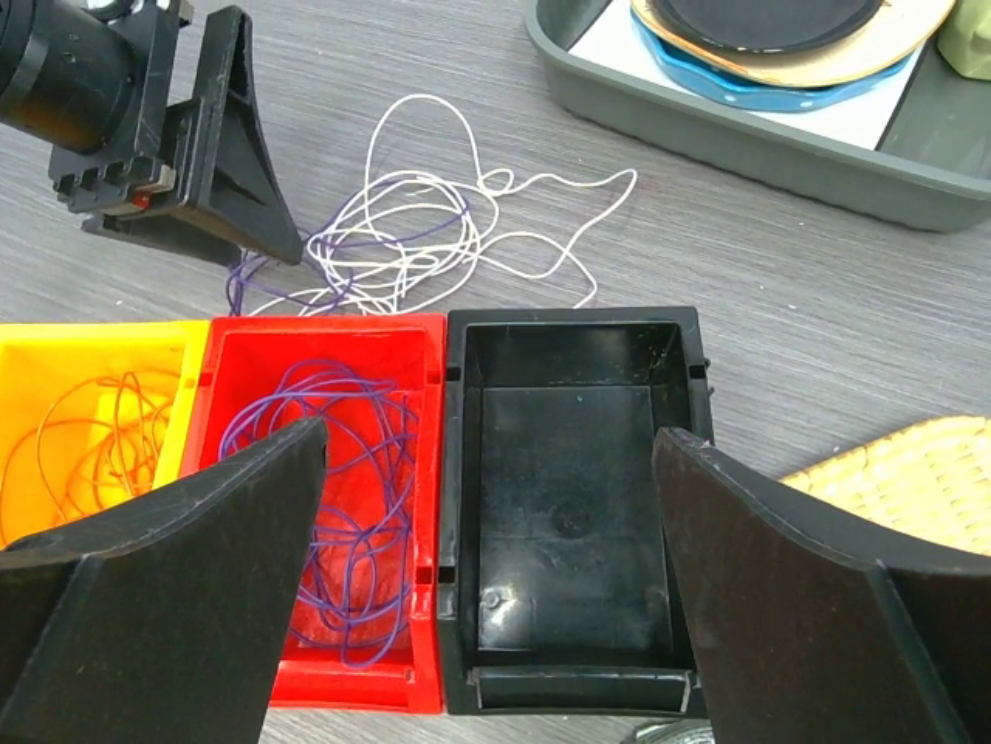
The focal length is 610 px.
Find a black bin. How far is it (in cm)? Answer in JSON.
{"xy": [559, 608], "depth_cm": 30.8}
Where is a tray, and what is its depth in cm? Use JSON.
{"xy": [923, 179], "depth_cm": 32.9}
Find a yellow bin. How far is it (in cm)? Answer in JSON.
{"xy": [95, 396], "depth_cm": 35.6}
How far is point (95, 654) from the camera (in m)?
0.066
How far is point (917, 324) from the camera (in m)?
0.361
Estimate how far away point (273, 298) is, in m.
0.400
